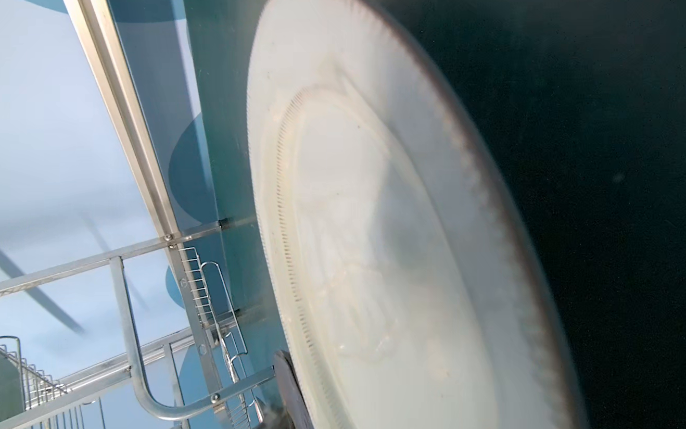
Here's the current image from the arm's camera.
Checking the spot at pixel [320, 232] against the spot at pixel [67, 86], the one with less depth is the spot at pixel [320, 232].
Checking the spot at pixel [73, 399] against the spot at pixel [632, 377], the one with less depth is the spot at pixel [632, 377].
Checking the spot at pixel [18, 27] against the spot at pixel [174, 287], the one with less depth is the spot at pixel [18, 27].
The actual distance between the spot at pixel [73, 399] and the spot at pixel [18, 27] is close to 35.8 cm.
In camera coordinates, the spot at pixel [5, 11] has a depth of 38.3 cm.
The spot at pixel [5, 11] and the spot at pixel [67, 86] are 7.7 cm apart.
